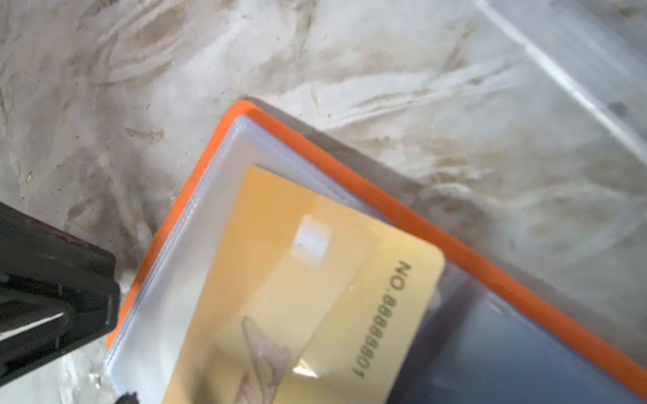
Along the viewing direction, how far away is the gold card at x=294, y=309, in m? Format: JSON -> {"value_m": 0.089}
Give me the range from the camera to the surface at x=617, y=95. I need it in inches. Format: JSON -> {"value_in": 3.6}
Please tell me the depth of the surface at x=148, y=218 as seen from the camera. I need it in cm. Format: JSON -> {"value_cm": 12.7}
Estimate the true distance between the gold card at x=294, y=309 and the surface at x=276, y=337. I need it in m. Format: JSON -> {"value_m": 0.008}
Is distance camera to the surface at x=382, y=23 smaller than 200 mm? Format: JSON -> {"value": true}
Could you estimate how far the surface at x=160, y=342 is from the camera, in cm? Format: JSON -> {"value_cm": 10.8}
